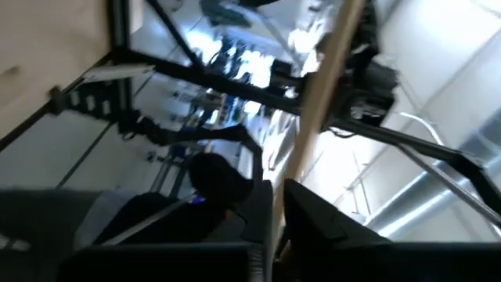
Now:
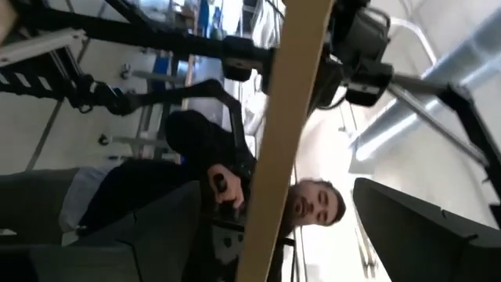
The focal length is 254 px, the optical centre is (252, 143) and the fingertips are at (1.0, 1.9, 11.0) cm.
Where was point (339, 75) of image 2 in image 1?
[353, 95]
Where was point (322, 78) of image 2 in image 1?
[340, 95]
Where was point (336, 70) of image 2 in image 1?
[350, 91]
